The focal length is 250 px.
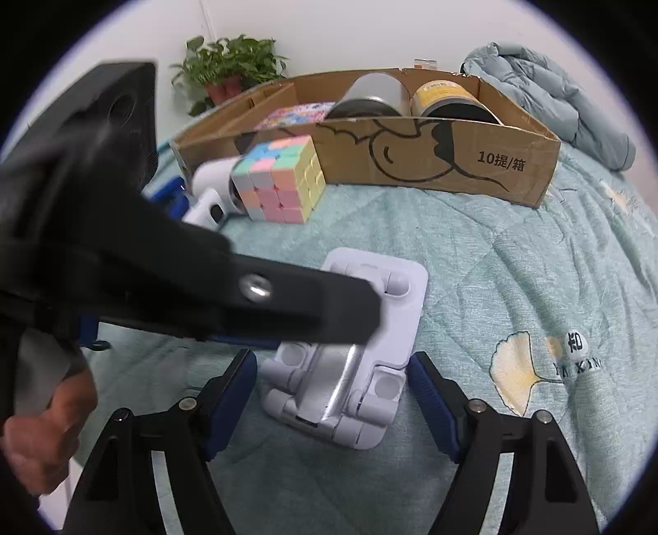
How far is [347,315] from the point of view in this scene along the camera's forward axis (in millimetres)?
64

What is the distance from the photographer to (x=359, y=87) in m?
0.20

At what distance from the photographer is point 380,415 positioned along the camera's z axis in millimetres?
94

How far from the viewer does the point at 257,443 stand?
0.10 meters

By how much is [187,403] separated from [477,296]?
0.16 meters

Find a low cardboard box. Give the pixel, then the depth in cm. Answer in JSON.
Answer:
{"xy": [452, 165], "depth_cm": 17.7}

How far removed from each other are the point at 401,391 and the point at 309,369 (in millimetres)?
42

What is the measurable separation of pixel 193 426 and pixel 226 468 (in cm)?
6.0

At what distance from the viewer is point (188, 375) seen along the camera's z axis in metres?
0.13

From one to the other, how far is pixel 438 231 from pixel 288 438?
0.17 m

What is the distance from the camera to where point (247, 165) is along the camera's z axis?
17.9 cm

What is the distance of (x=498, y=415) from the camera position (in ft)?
0.20

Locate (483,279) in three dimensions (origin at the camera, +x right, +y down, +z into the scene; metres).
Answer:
(0.098, -0.003, 0.141)

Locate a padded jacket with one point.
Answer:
(555, 91)

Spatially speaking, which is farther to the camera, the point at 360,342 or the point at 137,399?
the point at 137,399

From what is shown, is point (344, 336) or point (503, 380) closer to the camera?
point (344, 336)

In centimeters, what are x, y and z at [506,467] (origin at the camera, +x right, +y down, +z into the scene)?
(8.4, 8.6, 7.3)

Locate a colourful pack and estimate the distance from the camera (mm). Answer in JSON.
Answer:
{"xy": [296, 113], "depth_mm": 299}

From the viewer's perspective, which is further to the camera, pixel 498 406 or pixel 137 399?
pixel 137 399

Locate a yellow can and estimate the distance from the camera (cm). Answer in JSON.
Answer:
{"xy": [452, 99], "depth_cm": 14.6}

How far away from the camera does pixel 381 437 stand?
93mm

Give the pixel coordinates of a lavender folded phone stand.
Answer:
(386,321)

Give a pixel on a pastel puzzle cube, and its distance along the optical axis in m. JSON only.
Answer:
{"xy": [280, 181], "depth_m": 0.173}
